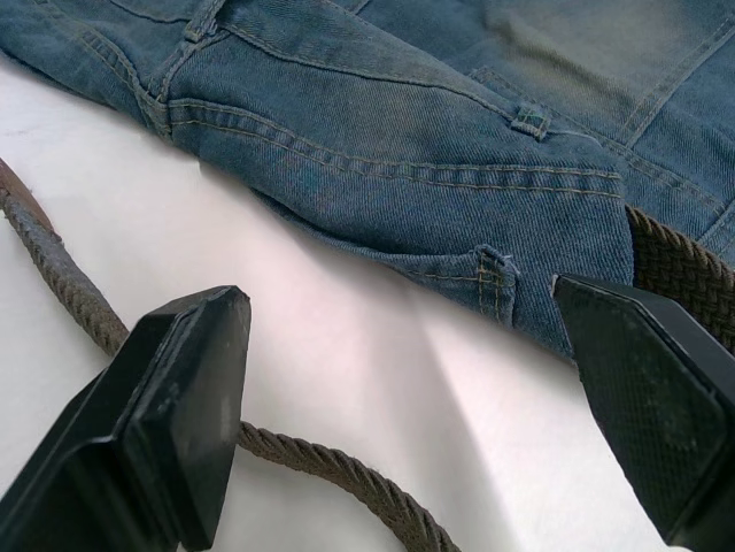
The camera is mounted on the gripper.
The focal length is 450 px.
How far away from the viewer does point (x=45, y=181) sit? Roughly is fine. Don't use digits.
Seven inches.

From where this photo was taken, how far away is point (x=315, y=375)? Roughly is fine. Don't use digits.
Six inches.

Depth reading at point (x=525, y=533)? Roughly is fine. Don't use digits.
Five inches.

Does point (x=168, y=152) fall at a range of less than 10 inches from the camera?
Yes.

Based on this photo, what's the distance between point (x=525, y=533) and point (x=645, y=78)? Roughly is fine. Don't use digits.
Nine inches.

